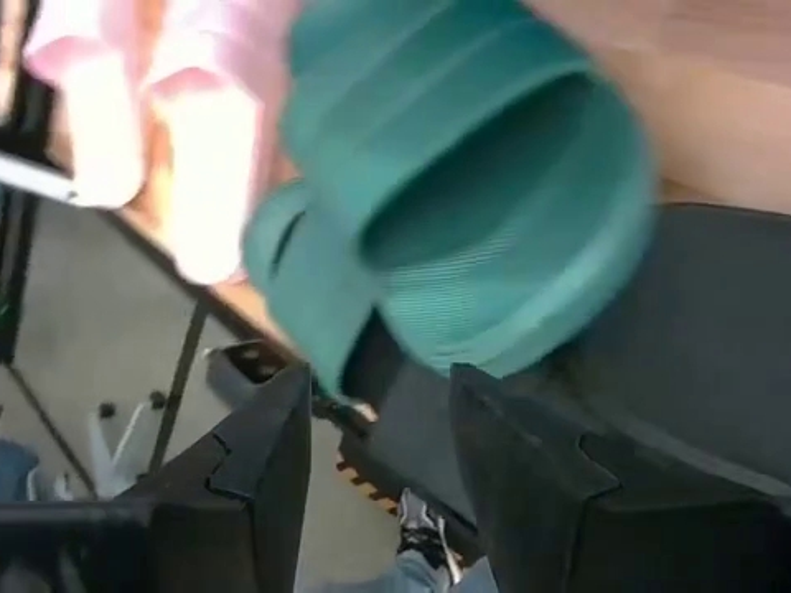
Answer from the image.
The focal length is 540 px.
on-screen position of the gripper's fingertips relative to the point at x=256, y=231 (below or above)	below
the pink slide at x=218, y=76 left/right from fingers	8.7 centimeters left
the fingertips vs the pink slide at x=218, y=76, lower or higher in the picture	lower
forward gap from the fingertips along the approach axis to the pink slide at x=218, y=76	25.6 centimeters
